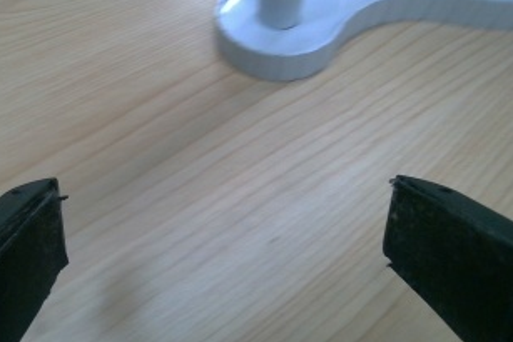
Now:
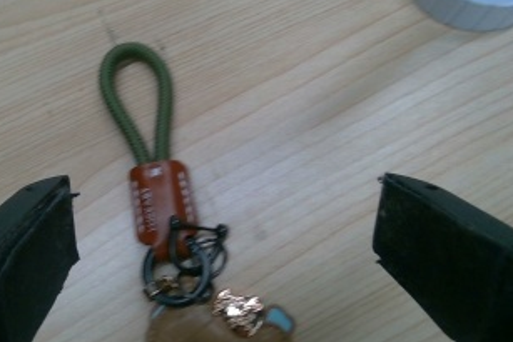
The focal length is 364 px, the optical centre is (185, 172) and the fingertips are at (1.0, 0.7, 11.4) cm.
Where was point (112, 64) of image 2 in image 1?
out of view
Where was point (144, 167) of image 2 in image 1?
out of view
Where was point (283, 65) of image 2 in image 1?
[87, 129]
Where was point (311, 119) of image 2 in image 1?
[112, 183]
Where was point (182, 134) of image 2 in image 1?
out of view
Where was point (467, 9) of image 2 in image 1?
[261, 60]
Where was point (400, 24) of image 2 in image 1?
[209, 79]
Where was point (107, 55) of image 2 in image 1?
out of view
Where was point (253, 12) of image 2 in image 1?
[63, 78]
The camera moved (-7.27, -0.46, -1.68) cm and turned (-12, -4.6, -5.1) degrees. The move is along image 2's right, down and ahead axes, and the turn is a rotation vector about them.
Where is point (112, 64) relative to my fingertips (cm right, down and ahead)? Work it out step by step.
In image 1: out of view, so can't triangulate
Depth ≈ 17.2 cm
Right of the camera = (x - centre x) · depth / focal length = (112 - 185) · 17.2 / 364 = -3.4 cm
Down from the camera = (y - centre y) · depth / focal length = (64 - 172) · 17.2 / 364 = -5.1 cm
Offset = (right, down, depth) - fingertips = (-3.4, -5.1, 17.2) - (1.0, 0.7, 11.4) = (-4.4, -5.8, 5.8) cm
Between the fingers? no
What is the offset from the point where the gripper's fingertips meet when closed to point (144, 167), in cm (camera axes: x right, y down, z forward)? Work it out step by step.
In image 1: out of view, so can't triangulate
Depth ≈ 15.0 cm
Right of the camera = (x - centre x) · depth / focal length = (144 - 185) · 15.0 / 364 = -1.7 cm
Down from the camera = (y - centre y) · depth / focal length = (167 - 172) · 15.0 / 364 = -0.2 cm
Offset = (right, down, depth) - fingertips = (-1.7, -0.2, 15.0) - (1.0, 0.7, 11.4) = (-2.7, -0.9, 3.6) cm
Between the fingers? no
